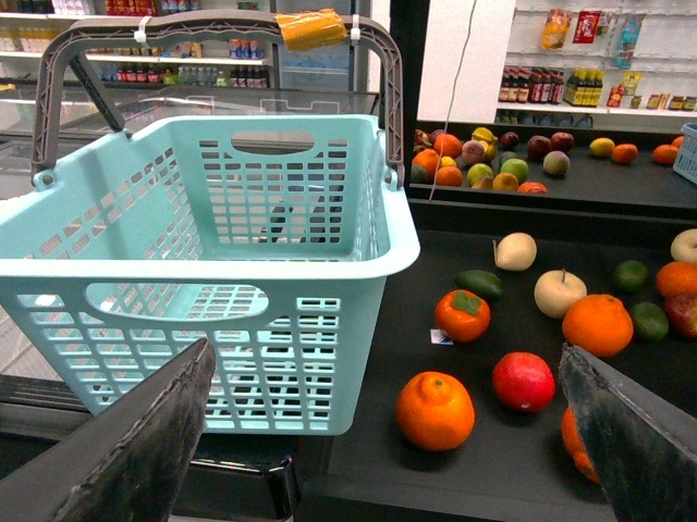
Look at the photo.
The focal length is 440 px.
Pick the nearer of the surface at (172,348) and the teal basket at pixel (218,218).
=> The surface at (172,348)
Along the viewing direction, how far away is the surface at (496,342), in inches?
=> ~27.1 in
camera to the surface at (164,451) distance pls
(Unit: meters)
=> ~0.079 m
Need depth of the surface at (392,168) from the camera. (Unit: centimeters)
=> ~31.6 cm
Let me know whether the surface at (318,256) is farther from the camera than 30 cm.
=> Yes
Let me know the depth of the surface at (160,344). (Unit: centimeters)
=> ~26.6 cm
